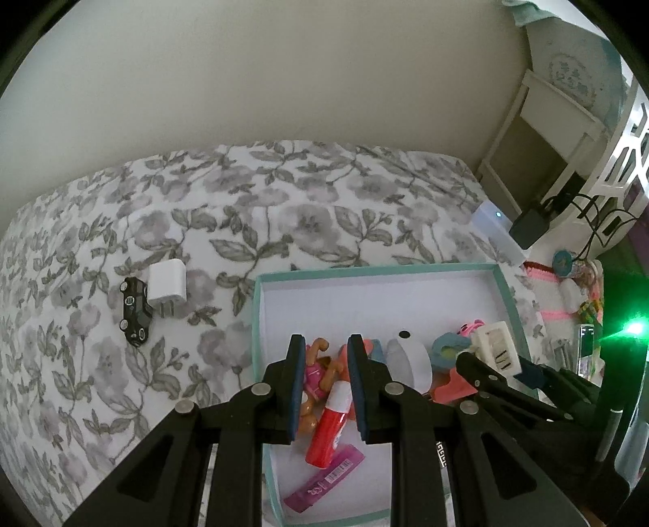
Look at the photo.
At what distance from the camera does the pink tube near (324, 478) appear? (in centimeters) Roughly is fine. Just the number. 16
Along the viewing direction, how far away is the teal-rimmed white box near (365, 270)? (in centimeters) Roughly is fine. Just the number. 24
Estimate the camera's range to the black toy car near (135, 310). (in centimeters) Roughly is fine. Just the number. 19
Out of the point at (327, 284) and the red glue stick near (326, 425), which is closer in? red glue stick near (326, 425)
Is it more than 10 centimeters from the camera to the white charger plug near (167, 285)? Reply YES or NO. YES
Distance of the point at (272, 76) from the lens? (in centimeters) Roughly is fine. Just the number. 31
